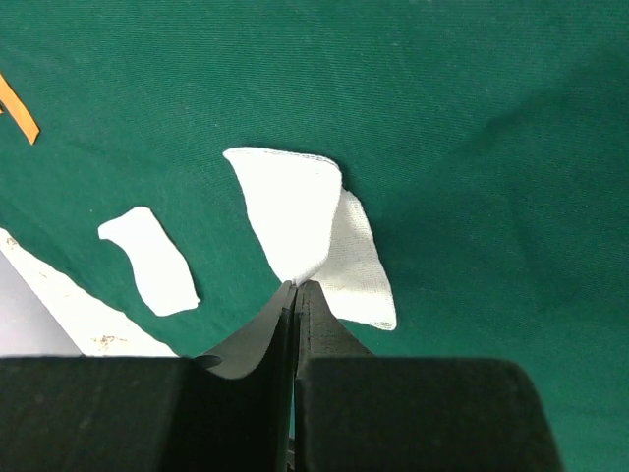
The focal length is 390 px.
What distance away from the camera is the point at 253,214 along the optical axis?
16.9 centimetres

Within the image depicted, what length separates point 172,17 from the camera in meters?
0.140

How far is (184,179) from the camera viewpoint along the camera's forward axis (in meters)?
0.185

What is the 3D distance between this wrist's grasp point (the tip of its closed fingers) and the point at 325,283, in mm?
28

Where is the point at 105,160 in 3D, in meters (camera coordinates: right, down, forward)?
(-0.114, -0.043, 0.205)

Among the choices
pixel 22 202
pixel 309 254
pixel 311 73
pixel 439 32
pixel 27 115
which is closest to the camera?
pixel 439 32

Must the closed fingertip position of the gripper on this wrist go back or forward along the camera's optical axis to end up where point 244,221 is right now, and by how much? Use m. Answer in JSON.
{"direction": "forward", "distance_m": 0.033}

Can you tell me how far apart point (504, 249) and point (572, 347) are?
0.048 m

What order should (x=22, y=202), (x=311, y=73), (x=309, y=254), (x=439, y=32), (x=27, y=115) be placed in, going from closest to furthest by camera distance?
(x=439, y=32)
(x=311, y=73)
(x=309, y=254)
(x=27, y=115)
(x=22, y=202)

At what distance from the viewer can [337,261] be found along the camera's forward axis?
16.6 centimetres

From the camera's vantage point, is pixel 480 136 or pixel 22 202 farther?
pixel 22 202

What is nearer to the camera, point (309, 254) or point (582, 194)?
point (582, 194)

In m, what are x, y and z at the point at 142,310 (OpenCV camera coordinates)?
(-0.127, 0.050, 0.277)

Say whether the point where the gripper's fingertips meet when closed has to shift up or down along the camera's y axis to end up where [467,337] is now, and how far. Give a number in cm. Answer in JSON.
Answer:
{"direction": "down", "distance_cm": 2.2}

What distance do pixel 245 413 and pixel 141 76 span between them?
0.526ft

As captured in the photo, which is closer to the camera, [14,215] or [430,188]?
[430,188]

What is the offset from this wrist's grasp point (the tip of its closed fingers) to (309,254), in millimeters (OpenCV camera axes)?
(3, -13, 14)

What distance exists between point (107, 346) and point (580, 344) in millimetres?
404

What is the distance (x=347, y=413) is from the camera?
30 millimetres

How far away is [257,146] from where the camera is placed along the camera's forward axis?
15.5 cm

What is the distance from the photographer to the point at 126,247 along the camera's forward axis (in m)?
0.237

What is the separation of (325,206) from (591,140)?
87 millimetres

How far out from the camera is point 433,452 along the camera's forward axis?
1.12 inches

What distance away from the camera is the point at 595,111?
99mm

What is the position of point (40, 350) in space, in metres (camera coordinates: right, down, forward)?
(-0.320, 0.126, 0.439)

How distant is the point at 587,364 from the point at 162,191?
20.1cm

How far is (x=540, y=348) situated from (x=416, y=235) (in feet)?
0.214
